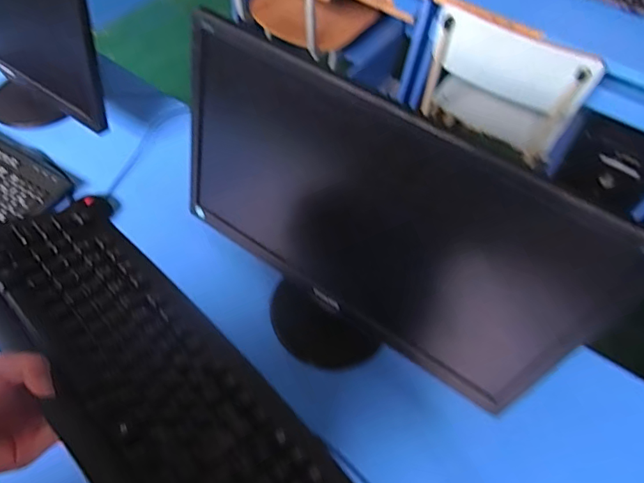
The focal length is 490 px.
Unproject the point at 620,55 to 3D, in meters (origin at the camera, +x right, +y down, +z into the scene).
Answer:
(0.714, -0.448, 1.272)

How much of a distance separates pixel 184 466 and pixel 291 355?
0.347 meters

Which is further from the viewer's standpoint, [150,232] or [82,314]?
[150,232]

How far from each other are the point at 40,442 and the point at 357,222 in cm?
62.4

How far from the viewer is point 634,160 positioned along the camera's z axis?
55.89 inches

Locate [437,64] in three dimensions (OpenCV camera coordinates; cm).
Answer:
(29.8, -46.3, 133.3)

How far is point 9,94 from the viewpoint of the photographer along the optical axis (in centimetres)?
86.1

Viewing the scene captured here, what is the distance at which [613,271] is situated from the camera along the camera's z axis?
73.66 inches

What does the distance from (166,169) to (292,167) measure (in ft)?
0.684

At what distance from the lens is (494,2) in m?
1.322

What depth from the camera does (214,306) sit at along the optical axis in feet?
2.270

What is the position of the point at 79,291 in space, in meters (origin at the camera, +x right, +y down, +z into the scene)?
(-0.214, 0.044, 0.413)

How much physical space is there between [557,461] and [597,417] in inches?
3.43

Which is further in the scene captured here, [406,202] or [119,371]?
[406,202]

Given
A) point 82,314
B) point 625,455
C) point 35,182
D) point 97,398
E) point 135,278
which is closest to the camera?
point 97,398

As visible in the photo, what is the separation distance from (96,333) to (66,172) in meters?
0.488

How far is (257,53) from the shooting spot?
0.465 meters

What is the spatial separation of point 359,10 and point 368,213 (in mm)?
1039

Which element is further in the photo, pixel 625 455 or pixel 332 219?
pixel 332 219

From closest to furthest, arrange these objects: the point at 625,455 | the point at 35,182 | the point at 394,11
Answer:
the point at 625,455 < the point at 35,182 < the point at 394,11

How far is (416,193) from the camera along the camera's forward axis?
0.861m

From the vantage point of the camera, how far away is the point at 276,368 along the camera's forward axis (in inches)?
26.56

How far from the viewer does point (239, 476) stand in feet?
1.143
